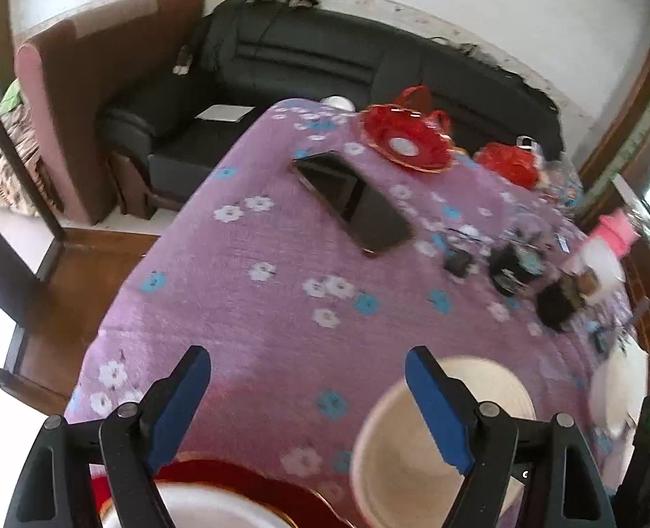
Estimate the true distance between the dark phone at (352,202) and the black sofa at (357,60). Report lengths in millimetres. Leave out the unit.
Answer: 1043
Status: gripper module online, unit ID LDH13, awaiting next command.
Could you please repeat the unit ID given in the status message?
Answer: The unit ID is LDH13.
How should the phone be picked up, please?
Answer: Gently by its edges, avoiding pressure on the screen.
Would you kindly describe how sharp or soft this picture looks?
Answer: The picture looks somewhat soft and blurry, with smeared fine detail.
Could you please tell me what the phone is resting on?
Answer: The phone is resting on the table covered with a purple floral cloth.
